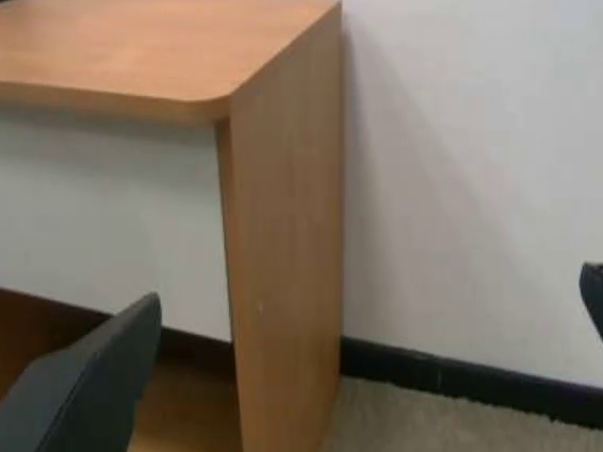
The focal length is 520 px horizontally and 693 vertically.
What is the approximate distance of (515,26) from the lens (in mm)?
587

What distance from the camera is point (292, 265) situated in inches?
21.07

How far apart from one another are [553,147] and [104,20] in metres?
0.525

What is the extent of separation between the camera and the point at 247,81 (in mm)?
387

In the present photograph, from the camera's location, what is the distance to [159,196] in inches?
16.16

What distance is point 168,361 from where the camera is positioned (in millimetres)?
757

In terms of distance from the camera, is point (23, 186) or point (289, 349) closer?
point (23, 186)

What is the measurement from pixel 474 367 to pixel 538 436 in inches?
4.45

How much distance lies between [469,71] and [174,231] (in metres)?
0.393

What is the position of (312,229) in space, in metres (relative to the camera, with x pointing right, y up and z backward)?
(0.014, -0.003, -0.595)

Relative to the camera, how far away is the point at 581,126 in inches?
23.52

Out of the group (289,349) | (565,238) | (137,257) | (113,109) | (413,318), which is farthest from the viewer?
(413,318)

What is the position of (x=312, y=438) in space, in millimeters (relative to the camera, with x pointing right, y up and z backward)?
(15, -210, -674)

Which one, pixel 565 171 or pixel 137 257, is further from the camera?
pixel 565 171

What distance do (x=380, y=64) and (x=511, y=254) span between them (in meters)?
0.258

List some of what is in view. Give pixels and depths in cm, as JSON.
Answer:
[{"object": "table", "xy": [86, 50], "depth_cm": 46.2}]

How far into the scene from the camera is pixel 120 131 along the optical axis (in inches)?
15.69

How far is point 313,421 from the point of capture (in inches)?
26.61
